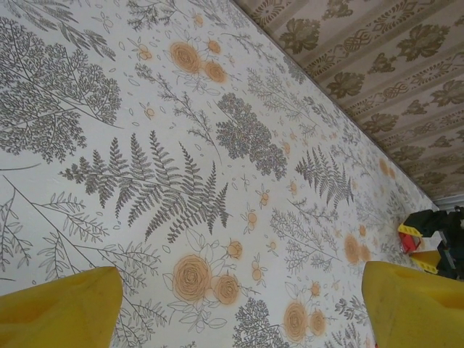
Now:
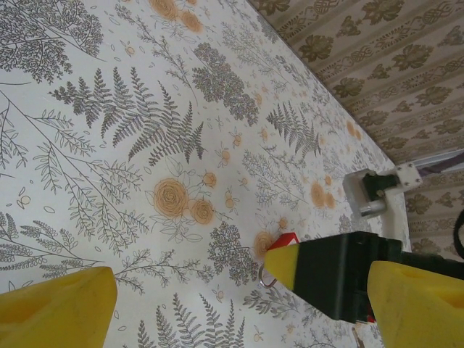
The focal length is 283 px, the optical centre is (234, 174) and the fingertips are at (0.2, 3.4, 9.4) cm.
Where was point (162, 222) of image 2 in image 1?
[182, 310]
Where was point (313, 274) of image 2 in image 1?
out of view
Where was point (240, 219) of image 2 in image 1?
[268, 292]
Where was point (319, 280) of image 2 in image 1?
out of view
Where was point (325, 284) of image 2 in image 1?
out of view
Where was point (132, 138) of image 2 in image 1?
[149, 213]
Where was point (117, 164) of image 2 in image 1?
[133, 246]
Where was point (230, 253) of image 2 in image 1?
[258, 335]
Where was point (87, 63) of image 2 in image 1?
[103, 133]
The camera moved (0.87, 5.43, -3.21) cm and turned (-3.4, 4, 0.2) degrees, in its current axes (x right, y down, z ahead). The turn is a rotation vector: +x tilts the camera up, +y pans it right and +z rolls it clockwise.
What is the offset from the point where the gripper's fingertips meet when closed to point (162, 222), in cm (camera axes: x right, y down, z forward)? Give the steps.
Match in image 1: (182, 310)
Lens distortion: small
Without the rotation = (182, 310) rotated by (3.4, -4, -0.2) degrees = (163, 292)
Parallax in y = 292 − 222 = 70 px
Pixels from centre = 292 − 174 = 118 px
Depth = (focal length × move down − pixels from centre × move ahead) / parallax = (283 × 5.43 − 118 × (-3.21)) / 70 = (1536.69 − (-378.78)) / 70 = 1915.47 / 70 = 27.4 cm
Right of the camera = (x − centre x) × depth / focal length = (162 − 234) × 27.4 / 283 = -7.0 cm
Down from the camera = (y − centre y) × depth / focal length = (222 − 174) × 27.4 / 283 = 4.6 cm
From the fingertips = (right, down, depth) − fingertips = (-7.0, 4.6, 27.4) − (0.2, 3.4, 9.4) = (-7.2, 1.2, 18.0) cm
Between the fingers? no
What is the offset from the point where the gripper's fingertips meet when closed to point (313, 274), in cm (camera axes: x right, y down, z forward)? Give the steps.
Match in image 1: out of view, so can't triangulate
Depth ≈ 20.2 cm
Right of the camera = (x − centre x) × depth / focal length = (313 − 234) × 20.2 / 283 = 5.6 cm
Down from the camera = (y − centre y) × depth / focal length = (274 − 174) × 20.2 / 283 = 7.1 cm
From the fingertips = (right, down, depth) − fingertips = (5.6, 7.1, 20.2) − (0.2, 3.4, 9.4) = (5.4, 3.7, 10.8) cm
Between the fingers? no
